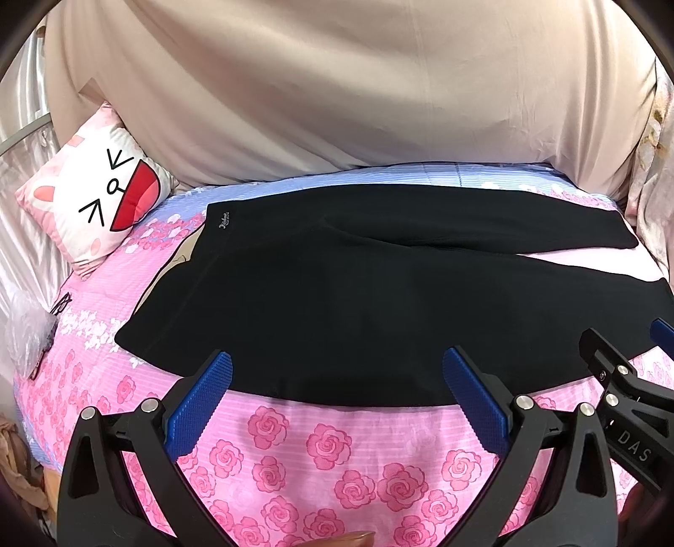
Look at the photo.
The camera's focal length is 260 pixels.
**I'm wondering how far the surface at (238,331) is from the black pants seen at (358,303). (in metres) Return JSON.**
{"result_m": 0.129}

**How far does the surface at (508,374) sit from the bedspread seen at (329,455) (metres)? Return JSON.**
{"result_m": 0.170}

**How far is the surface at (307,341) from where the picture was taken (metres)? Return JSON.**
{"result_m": 0.238}

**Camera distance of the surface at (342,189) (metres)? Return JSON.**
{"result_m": 0.429}

